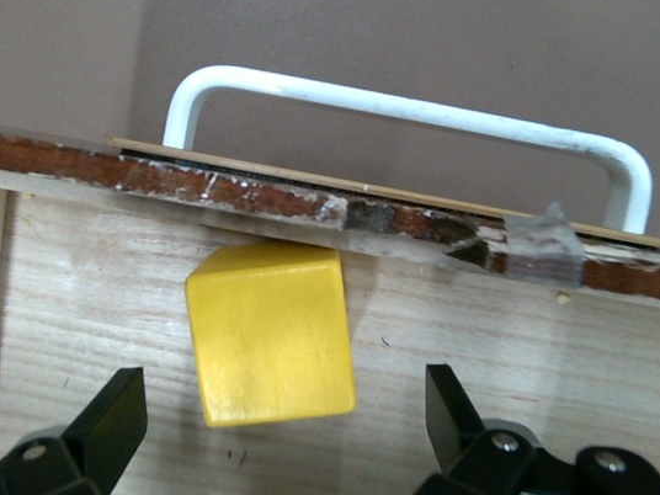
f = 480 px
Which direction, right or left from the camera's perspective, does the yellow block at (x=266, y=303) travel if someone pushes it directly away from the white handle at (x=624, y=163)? left
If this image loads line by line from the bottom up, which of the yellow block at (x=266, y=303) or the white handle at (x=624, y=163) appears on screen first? the yellow block
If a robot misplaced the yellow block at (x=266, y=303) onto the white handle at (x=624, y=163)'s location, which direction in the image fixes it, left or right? left
